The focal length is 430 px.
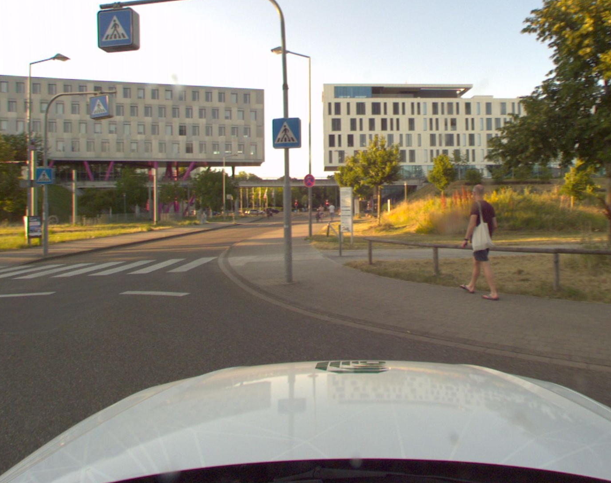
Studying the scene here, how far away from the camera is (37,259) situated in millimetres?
16804

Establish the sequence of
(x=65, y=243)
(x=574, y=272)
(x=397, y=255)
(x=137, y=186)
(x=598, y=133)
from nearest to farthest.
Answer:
1. (x=598, y=133)
2. (x=574, y=272)
3. (x=397, y=255)
4. (x=65, y=243)
5. (x=137, y=186)

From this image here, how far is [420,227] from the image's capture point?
2208 cm

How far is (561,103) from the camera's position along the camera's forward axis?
8.44 m

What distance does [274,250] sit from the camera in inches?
614

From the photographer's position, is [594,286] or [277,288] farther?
[277,288]

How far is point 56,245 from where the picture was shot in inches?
885

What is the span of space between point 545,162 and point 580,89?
178 cm

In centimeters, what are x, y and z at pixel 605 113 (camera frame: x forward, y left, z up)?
(763, -584, 245)

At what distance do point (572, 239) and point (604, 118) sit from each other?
385 inches

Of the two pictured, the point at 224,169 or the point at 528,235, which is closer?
the point at 528,235

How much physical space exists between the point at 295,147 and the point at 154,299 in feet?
12.6

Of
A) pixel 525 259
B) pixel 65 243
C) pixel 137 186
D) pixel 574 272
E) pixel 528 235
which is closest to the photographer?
pixel 574 272

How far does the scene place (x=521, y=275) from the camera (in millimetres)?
8419

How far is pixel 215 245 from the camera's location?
68.7 ft

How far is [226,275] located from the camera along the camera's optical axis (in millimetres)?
10601

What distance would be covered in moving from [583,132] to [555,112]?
0.79 m

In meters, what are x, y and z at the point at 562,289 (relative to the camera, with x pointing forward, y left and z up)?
(6.58, -4.11, -0.75)

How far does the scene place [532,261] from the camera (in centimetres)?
1029

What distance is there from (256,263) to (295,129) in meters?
4.93

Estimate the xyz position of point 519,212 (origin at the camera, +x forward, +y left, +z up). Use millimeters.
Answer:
(19331, -10136, 1332)

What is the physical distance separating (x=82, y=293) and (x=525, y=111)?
32.0ft

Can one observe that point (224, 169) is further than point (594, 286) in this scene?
Yes
